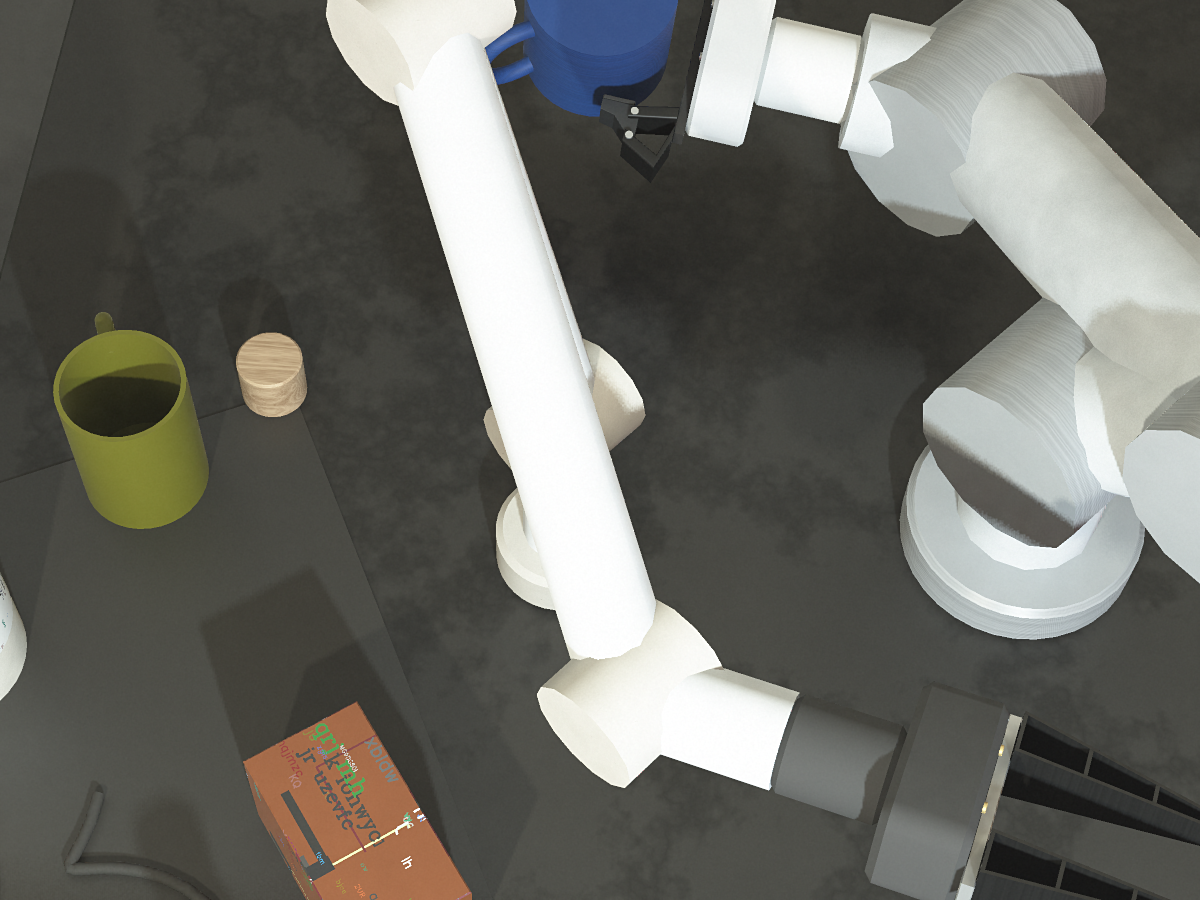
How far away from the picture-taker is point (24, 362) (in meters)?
1.36

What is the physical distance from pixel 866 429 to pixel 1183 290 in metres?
0.29

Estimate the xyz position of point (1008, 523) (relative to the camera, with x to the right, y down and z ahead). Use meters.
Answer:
(0.218, 0.039, 1.192)

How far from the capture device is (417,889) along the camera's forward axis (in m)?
1.11

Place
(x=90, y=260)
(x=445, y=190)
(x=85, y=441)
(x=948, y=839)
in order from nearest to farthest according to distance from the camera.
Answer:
(x=948, y=839) → (x=445, y=190) → (x=85, y=441) → (x=90, y=260)

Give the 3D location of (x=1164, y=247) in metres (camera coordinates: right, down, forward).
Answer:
(0.284, -0.102, 1.124)

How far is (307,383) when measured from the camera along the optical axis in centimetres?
135.4

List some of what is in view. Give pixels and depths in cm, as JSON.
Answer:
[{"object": "mug", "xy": [127, 403], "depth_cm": 130.9}]

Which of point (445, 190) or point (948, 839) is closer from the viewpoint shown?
point (948, 839)

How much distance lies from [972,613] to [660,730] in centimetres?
36.0

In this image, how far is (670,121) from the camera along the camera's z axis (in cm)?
128.0

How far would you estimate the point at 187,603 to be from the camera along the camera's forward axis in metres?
1.28

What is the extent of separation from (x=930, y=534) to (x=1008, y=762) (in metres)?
0.32

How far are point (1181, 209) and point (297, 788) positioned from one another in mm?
690

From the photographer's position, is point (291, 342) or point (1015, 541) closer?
point (1015, 541)

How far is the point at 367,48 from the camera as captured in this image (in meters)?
0.98

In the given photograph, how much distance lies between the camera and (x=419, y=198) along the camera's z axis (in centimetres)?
142.6

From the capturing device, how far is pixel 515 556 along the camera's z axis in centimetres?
125.9
